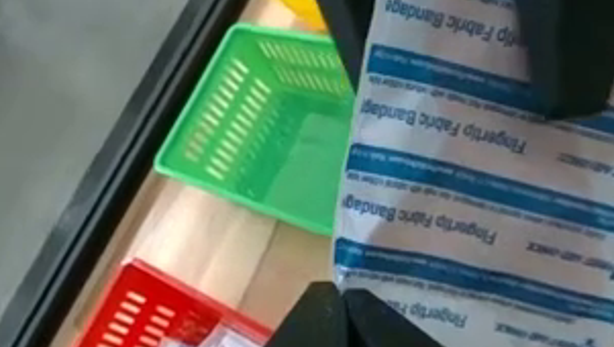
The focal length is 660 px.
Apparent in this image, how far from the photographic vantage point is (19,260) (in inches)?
72.37

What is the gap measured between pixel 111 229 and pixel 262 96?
0.150 m

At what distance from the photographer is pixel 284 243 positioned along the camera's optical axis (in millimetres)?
415

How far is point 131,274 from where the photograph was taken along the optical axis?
393 millimetres

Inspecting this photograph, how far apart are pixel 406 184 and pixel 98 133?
1.934 metres

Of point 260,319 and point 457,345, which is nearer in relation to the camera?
point 457,345

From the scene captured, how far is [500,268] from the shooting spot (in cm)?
11.4

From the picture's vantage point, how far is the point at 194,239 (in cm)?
45.1

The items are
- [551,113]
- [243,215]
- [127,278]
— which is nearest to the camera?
[551,113]

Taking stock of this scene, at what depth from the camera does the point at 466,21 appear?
10.4cm

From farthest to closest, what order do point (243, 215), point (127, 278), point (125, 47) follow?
point (125, 47)
point (243, 215)
point (127, 278)

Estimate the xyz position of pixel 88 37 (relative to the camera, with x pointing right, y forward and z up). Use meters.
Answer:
(-0.726, 2.189, 0.449)

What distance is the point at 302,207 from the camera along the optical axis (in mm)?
426

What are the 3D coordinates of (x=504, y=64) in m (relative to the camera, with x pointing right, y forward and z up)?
(0.031, 0.106, 0.017)

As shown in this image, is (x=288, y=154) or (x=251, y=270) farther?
(x=288, y=154)

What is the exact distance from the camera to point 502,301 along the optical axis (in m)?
0.115

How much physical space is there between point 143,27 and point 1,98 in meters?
0.614

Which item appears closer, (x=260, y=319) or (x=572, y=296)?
(x=572, y=296)

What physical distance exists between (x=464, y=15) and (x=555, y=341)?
60 millimetres

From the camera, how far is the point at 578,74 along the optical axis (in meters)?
0.096

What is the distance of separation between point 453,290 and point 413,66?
0.039m

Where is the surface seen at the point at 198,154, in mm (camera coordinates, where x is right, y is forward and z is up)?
(-72, 435, 13)
